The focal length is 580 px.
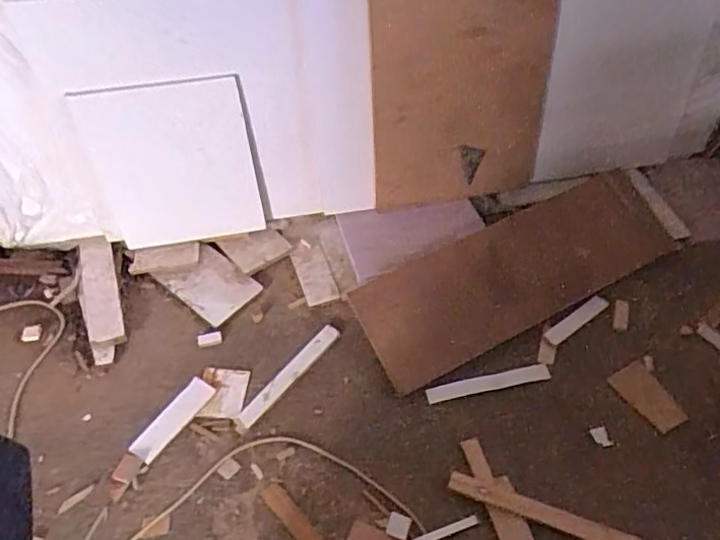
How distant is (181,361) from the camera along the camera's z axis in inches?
63.33

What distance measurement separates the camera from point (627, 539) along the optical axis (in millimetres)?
1278

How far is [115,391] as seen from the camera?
5.099ft

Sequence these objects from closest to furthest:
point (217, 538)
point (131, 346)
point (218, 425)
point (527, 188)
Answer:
point (217, 538), point (218, 425), point (131, 346), point (527, 188)

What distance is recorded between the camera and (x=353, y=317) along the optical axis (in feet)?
5.46

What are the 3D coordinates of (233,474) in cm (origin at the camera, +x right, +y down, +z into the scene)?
(-30.6, 49.6, 142.5)

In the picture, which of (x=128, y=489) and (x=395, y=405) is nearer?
(x=128, y=489)

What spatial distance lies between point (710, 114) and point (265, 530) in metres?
2.08

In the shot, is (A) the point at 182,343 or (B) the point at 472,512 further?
(A) the point at 182,343

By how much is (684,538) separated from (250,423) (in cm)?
112.9

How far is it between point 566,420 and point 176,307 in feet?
3.71

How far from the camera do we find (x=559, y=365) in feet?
5.20

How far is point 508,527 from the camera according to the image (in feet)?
4.34

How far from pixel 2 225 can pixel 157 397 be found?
732 millimetres

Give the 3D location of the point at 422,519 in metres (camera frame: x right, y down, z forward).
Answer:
(0.148, 0.583, 1.350)

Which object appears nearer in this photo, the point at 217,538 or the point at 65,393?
the point at 217,538

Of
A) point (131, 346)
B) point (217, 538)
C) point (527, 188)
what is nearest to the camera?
point (217, 538)

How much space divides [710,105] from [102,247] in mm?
2159

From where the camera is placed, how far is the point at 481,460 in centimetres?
142.8

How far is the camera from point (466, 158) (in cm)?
177.3

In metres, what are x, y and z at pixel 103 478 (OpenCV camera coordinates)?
(-0.605, 0.493, 1.408)

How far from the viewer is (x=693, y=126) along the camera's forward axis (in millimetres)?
2133

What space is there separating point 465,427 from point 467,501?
19.6 cm
